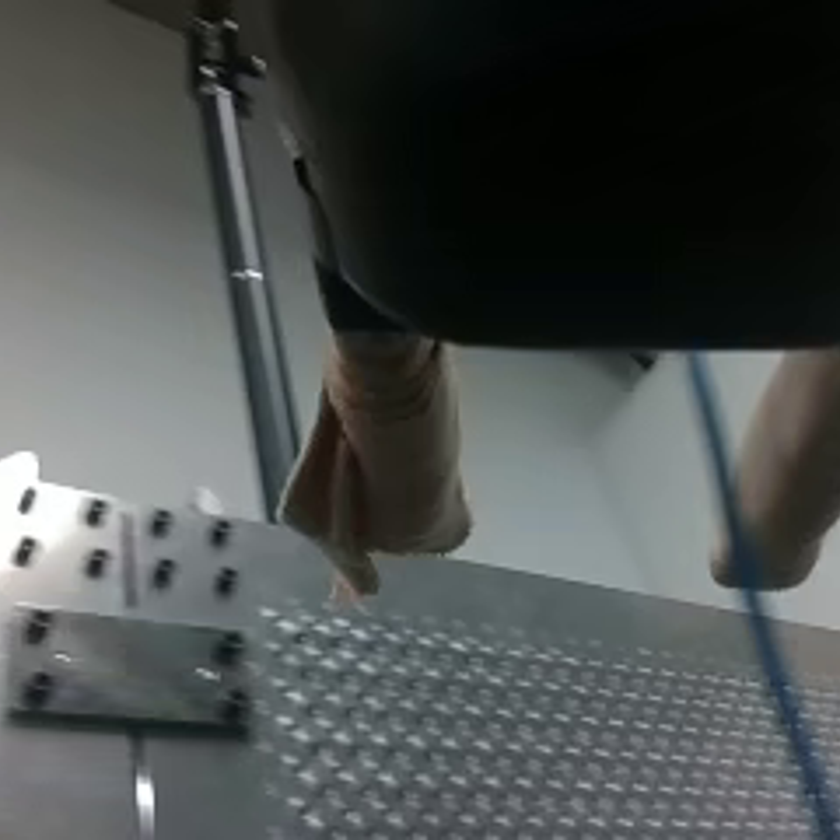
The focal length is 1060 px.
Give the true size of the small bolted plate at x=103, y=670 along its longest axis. In the real world, the longest dimension of the small bolted plate at x=103, y=670 is about 0.098 m.
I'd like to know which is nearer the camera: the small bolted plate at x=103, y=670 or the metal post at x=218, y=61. Weighing the small bolted plate at x=103, y=670 against the metal post at x=218, y=61 for camera distance, the nearer is the small bolted plate.
